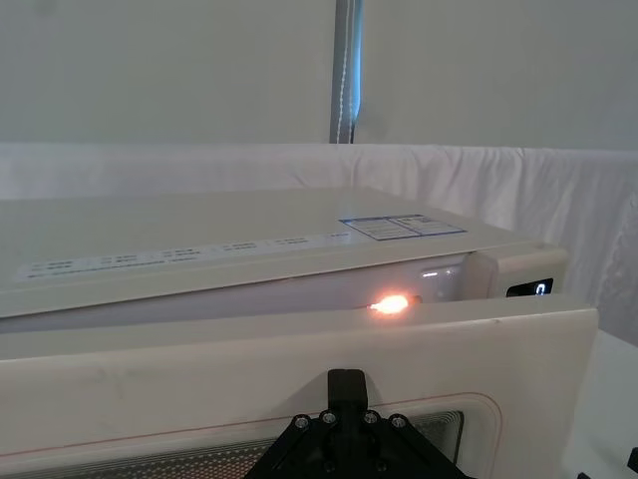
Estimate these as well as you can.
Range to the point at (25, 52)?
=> 59.6 cm
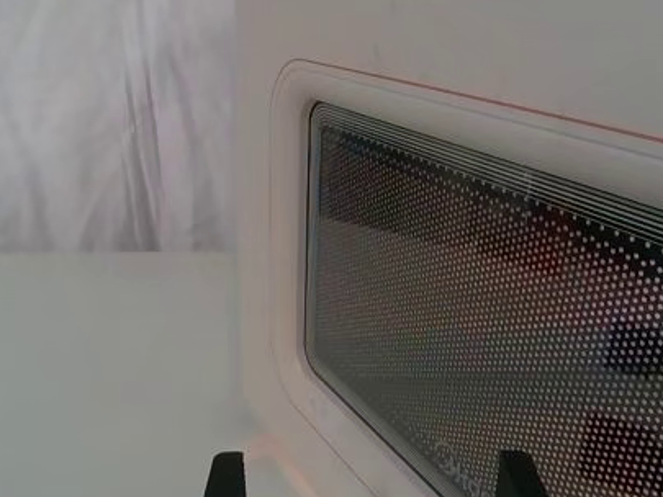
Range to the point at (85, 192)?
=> 66.6 cm
